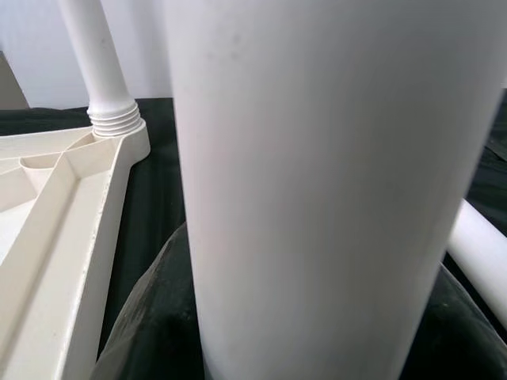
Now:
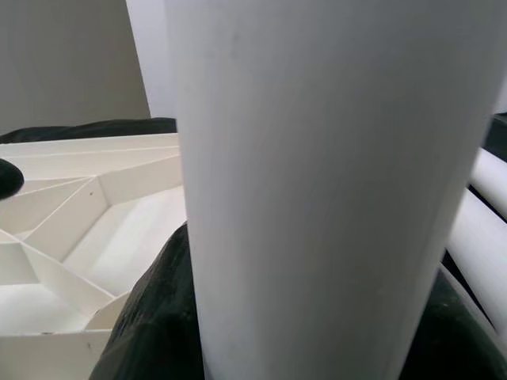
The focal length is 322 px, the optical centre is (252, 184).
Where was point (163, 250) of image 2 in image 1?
on the gripper
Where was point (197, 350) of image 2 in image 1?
on the gripper
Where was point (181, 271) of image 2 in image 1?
on the gripper
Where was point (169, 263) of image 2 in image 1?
on the gripper
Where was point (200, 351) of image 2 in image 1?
on the gripper
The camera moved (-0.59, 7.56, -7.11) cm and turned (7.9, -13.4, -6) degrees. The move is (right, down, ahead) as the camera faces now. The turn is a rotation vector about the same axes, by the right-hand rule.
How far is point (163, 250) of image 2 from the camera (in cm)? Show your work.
Match in image 1: it moves with the camera, so can't triangulate
Depth: about 7.0 cm
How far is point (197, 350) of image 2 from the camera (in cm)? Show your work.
Match in image 1: it moves with the camera, so can't triangulate
Depth: about 6.1 cm
